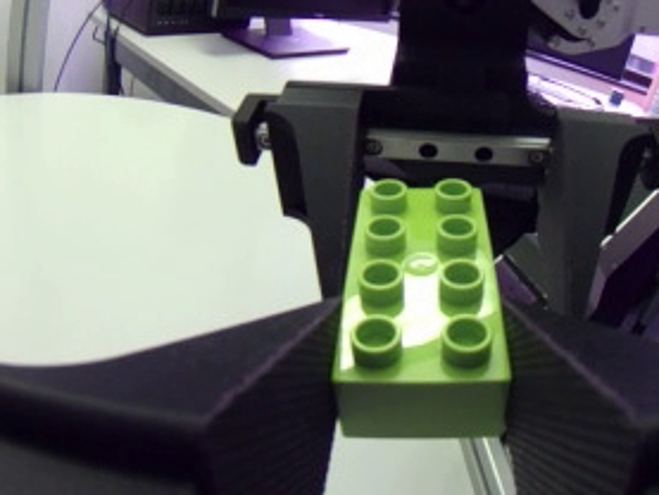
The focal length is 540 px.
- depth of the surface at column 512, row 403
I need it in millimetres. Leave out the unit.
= 91
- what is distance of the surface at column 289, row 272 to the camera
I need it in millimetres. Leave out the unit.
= 602
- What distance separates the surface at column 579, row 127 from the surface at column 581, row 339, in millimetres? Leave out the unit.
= 105
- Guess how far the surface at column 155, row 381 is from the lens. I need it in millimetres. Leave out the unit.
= 58
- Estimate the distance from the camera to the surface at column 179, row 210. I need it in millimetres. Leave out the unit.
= 651
